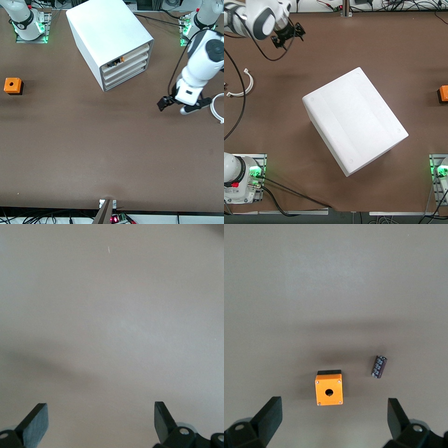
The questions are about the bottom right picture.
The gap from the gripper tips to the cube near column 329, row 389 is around 35.1 cm.
